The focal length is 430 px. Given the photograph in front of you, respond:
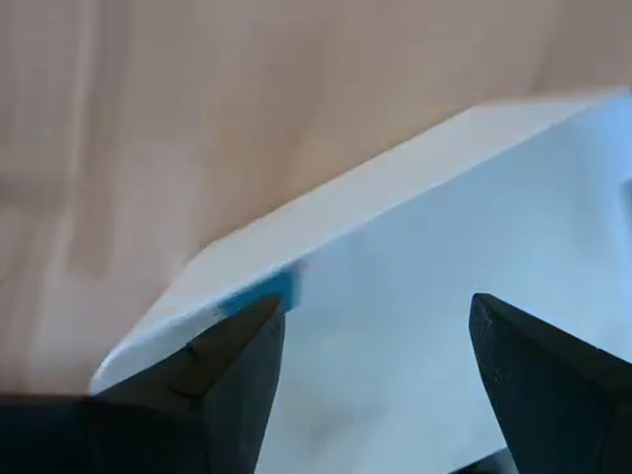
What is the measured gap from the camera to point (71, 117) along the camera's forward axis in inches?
7.06

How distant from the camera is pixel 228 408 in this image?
6.6 centimetres

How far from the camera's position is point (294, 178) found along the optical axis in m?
0.191

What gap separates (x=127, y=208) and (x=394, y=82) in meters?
0.128

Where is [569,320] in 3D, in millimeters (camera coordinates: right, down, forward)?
(138, 46, 221)

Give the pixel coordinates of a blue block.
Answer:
(265, 292)

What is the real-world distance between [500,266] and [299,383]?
121mm

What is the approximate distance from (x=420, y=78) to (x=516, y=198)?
73 millimetres

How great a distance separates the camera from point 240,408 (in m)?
0.071

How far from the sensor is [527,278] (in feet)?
0.694

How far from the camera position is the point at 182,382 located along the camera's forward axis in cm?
6.3

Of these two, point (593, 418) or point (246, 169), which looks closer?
point (593, 418)

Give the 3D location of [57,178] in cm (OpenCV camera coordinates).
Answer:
(-10.9, -2.5, 18.8)

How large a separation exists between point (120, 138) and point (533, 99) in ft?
0.585

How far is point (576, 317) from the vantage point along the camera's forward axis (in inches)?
8.69

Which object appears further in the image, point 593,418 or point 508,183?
point 508,183

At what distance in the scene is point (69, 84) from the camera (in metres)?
0.175

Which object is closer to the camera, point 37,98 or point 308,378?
point 37,98
